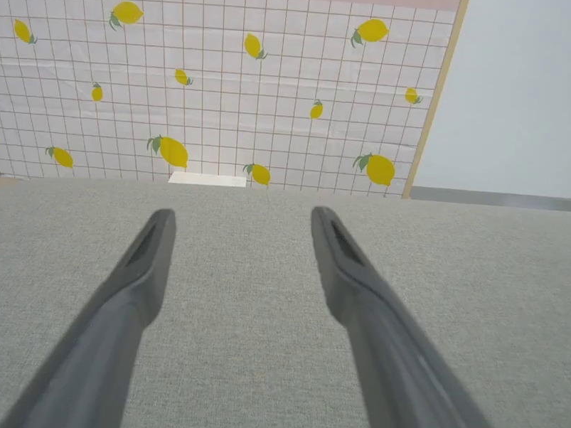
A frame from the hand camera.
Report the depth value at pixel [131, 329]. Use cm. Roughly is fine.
7 cm
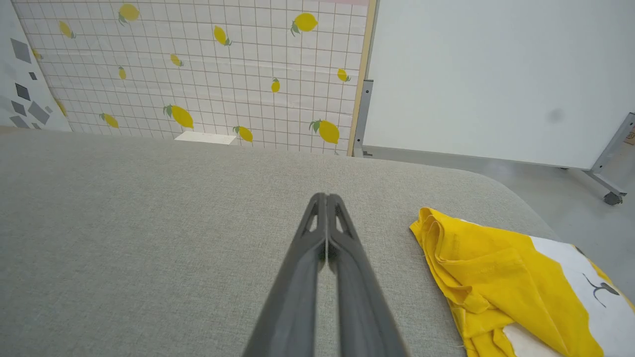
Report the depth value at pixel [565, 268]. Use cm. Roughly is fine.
26 cm
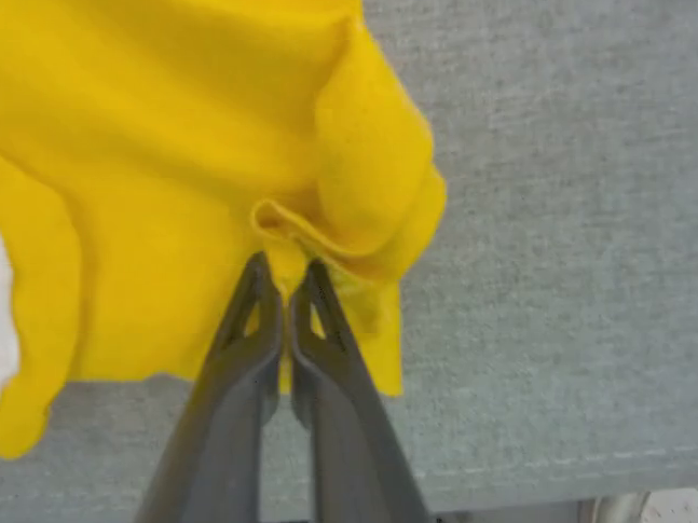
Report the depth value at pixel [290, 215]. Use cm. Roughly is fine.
10 cm
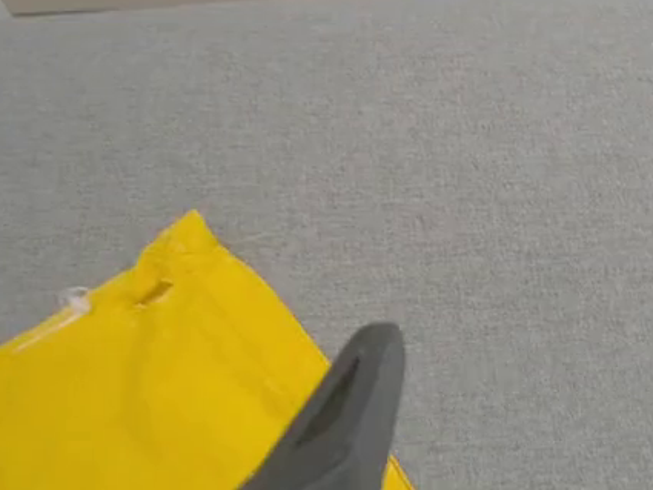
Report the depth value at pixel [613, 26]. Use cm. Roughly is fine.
39 cm
